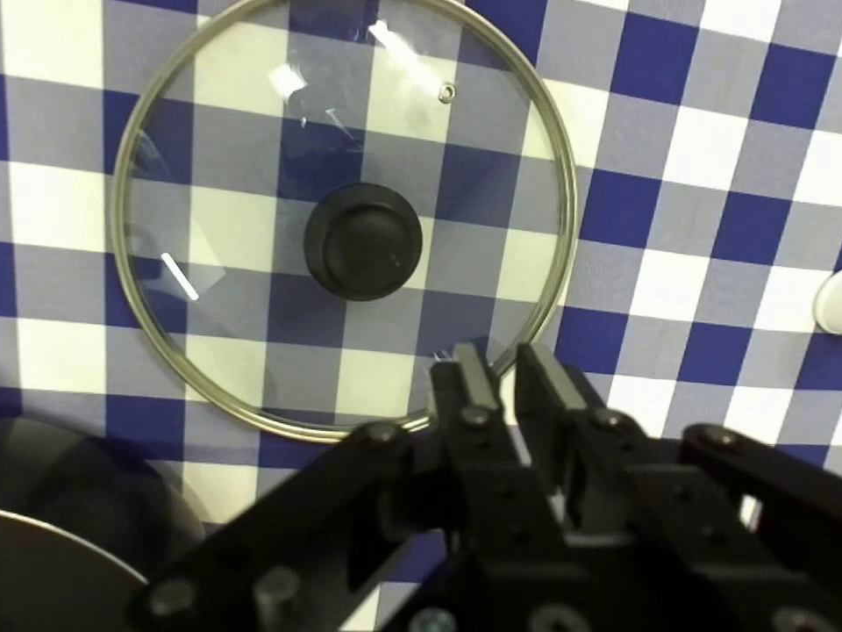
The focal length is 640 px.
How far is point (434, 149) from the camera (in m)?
0.348
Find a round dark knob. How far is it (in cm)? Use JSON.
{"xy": [364, 240], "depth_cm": 30.4}
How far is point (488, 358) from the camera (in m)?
0.392
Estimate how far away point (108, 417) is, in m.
0.374
